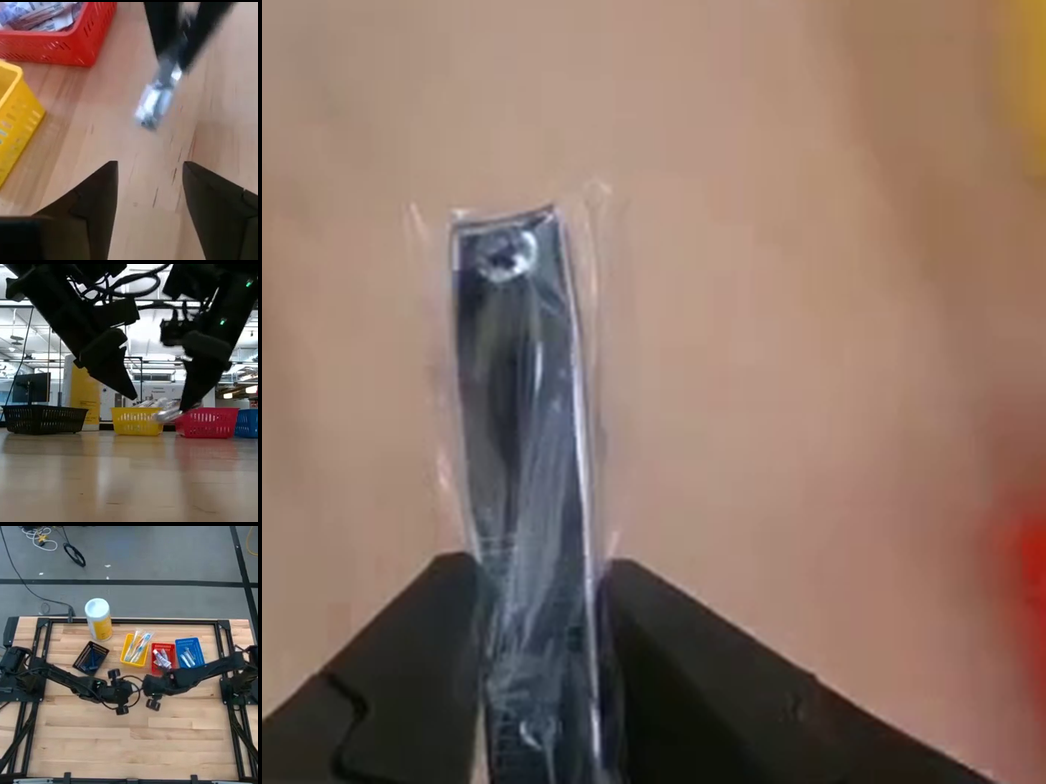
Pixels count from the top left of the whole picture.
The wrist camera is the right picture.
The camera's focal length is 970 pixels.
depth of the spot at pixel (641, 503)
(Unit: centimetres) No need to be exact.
Approximately 16 centimetres.
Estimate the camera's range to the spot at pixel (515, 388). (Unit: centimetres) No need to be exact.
Estimated at 10 centimetres.
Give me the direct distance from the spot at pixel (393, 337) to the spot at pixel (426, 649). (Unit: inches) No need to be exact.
Approximately 3 inches.
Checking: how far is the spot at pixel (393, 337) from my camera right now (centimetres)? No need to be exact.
Roughly 15 centimetres from the viewpoint.
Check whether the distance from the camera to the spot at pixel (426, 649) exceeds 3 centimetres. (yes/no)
Yes.
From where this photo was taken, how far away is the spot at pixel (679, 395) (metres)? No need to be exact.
0.16 metres from the camera.
